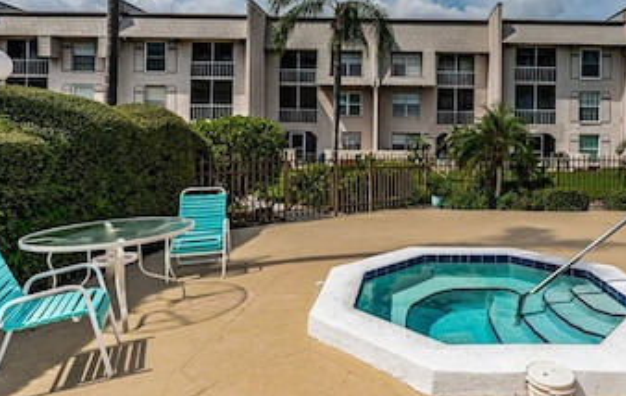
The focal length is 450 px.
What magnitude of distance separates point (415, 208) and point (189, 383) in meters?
10.3

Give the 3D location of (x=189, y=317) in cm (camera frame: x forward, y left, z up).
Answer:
(525, 116, -117)

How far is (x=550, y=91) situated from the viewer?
1002 inches

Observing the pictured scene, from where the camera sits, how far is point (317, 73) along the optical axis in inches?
1077

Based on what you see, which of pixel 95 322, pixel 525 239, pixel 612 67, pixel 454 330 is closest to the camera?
pixel 95 322

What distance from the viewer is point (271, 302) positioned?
550 centimetres

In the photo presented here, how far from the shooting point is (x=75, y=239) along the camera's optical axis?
5.12 m

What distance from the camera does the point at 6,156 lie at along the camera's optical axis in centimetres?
543

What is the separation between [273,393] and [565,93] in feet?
91.1

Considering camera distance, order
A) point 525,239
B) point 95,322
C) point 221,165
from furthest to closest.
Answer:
1. point 221,165
2. point 525,239
3. point 95,322

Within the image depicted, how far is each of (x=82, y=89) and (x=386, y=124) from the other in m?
18.1

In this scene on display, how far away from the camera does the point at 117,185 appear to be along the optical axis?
7.61m

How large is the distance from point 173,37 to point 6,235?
2462cm

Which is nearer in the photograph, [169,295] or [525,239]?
[169,295]

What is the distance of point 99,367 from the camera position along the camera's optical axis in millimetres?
4274

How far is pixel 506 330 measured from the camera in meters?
4.97

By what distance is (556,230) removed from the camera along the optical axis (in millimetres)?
9298

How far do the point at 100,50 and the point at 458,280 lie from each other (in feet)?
95.7

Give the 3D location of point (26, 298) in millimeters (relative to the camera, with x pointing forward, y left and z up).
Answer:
(3966, 1988, -680)

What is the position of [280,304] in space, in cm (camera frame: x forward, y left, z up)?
(540, 27, -113)

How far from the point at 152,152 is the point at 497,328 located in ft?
20.9

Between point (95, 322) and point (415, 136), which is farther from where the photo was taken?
point (415, 136)

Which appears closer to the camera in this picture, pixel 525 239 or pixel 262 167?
pixel 525 239
